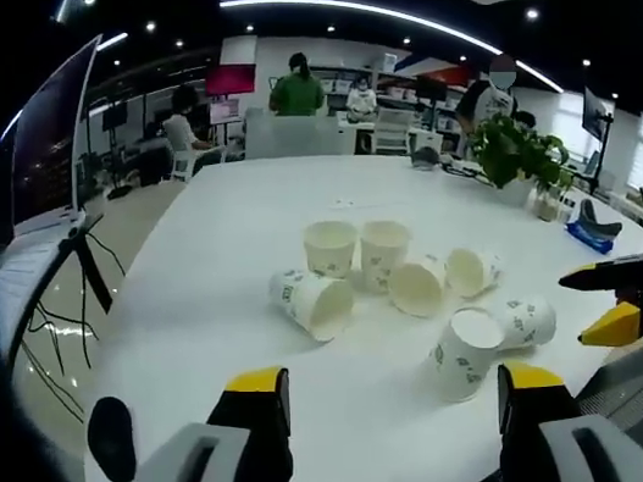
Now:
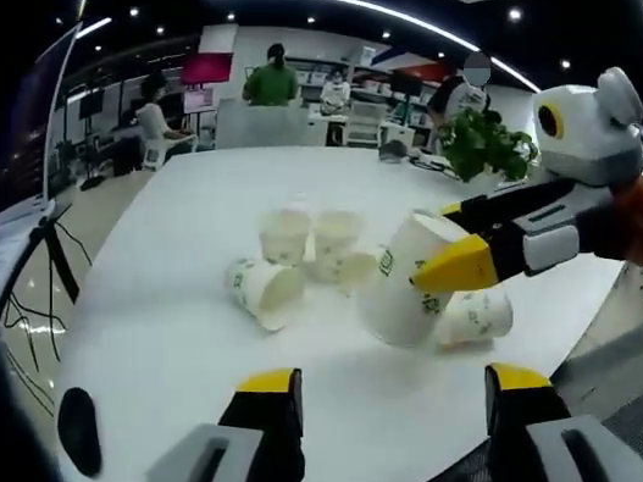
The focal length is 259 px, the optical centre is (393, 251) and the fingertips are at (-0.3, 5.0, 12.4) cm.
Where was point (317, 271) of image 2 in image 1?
[365, 282]
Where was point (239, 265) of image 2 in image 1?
[287, 277]
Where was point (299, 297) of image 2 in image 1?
[349, 308]
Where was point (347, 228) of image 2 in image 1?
[393, 239]
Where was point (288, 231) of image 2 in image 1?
[335, 243]
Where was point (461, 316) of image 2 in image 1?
[507, 324]
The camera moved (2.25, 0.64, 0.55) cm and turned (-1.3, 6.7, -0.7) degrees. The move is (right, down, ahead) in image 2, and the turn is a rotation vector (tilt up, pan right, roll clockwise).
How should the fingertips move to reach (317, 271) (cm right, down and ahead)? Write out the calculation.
In image 1: (365, 282)
Lens distortion: small
Without the rotation = (365, 282) rotated by (1.3, -6.7, 0.7) degrees = (334, 276)
Parallax in x = 334 - 317 = 17 px
Pixels from centre = 334 - 393 = -59 px
Depth = (focal length × move right - pixels from centre × move ahead) / parallax = (259 × 2.25 - (-59) × 0.55) / 17 = (582.75 - (-32.45)) / 17 = 615.2 / 17 = 36.2 cm
Right of the camera ≈ -10.9 cm
Down from the camera ≈ 2.9 cm
Offset = (right, down, depth) - fingertips = (-10.9, 2.9, 36.2) - (-0.3, 5.0, 12.4) = (-10.6, -2.1, 23.8) cm
Would the fingertips close on that exact spot? no
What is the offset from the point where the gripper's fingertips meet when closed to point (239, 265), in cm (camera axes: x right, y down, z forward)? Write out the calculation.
In image 1: (287, 277)
Lens distortion: too large to triangulate
Estimated depth ≈ 26.8 cm
Right of the camera ≈ -18.2 cm
Down from the camera ≈ 1.7 cm
Offset = (right, down, depth) - fingertips = (-18.2, 1.7, 26.8) - (-0.3, 5.0, 12.4) = (-17.9, -3.3, 14.4) cm
Would the fingertips close on that exact spot? no
